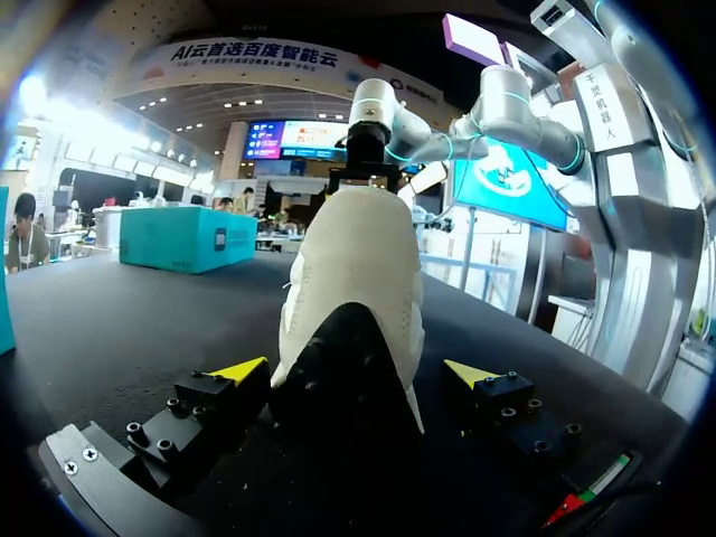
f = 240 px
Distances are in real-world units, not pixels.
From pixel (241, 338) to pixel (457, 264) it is 223.6 centimetres.
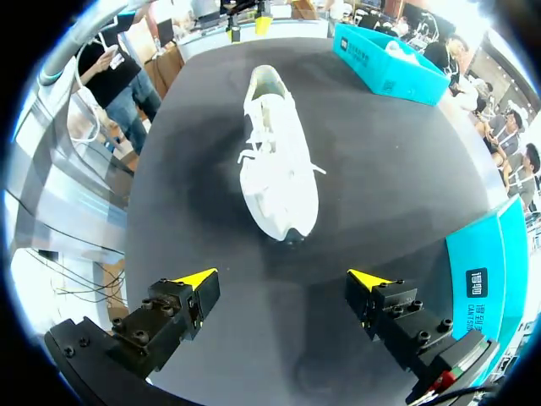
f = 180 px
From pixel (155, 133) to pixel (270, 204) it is 40.8 centimetres.
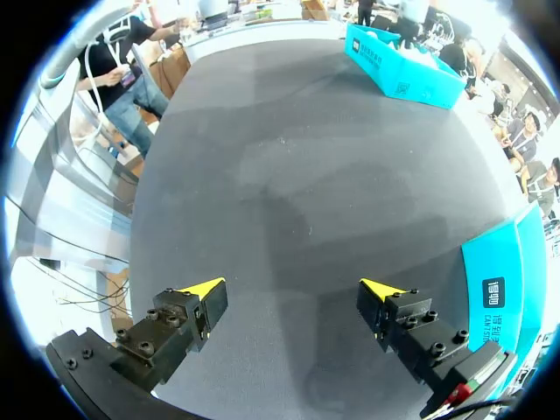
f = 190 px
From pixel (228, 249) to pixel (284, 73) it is 50.3 centimetres.
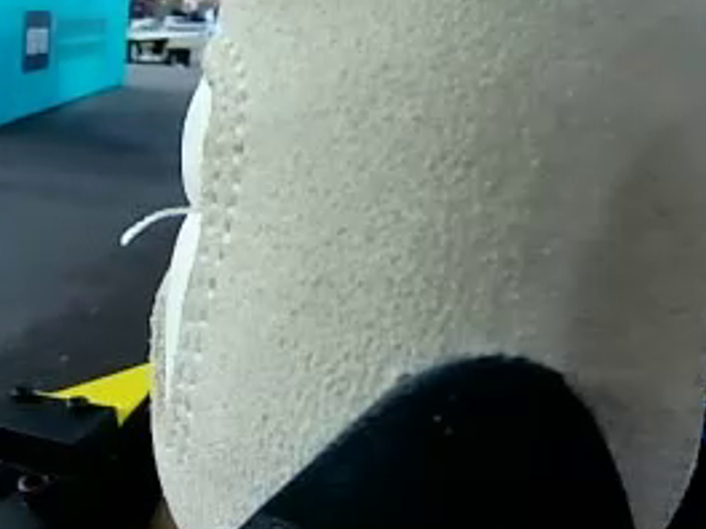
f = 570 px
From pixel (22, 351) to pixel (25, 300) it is 3.3 centimetres.
